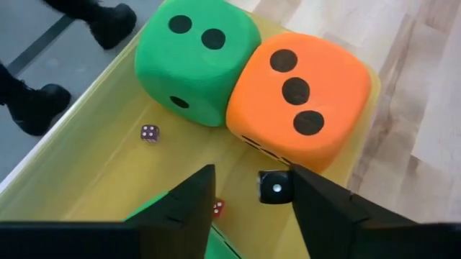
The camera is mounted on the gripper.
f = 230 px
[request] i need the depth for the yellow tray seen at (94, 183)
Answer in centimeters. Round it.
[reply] 21 cm
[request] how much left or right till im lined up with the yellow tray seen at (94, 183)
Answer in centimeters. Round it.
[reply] left by 14 cm
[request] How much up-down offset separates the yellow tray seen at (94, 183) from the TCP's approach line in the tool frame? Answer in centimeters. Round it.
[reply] down by 6 cm
